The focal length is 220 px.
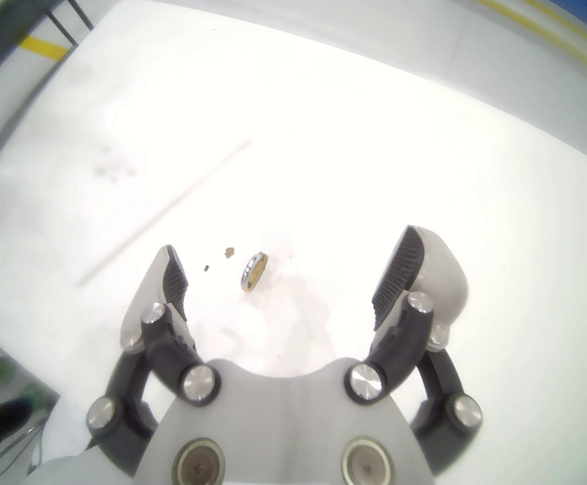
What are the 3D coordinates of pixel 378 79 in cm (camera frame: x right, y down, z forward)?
(13.9, -23.3, 32.3)

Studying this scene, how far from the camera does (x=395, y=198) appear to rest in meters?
0.28

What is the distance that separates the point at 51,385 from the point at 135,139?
331 mm

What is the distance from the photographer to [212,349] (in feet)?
0.82

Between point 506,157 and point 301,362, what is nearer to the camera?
point 301,362

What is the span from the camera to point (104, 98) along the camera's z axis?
318mm

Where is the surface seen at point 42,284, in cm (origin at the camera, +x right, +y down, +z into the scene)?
(-31.5, 6.5, 26.5)

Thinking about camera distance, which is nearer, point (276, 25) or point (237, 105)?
point (237, 105)

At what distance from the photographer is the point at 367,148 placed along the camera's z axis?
29.8 centimetres

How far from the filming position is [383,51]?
1.14m

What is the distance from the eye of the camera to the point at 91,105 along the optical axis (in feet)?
1.03

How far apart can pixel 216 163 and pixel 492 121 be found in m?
0.41

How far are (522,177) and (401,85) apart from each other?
0.714 feet

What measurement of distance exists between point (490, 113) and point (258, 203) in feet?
1.23

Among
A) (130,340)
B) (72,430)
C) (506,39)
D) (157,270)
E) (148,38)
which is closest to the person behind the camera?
(130,340)

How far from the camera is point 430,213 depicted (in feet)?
0.91

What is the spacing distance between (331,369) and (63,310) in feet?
1.17

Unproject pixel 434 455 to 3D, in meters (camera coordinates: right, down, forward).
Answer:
(0.040, 0.059, 0.053)

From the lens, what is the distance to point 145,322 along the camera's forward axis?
7.6cm

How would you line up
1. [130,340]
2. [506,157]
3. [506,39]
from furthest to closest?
[506,39]
[506,157]
[130,340]

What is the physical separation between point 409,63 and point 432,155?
4.047ft

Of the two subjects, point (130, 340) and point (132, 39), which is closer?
point (130, 340)

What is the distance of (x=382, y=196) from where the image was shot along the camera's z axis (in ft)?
0.93
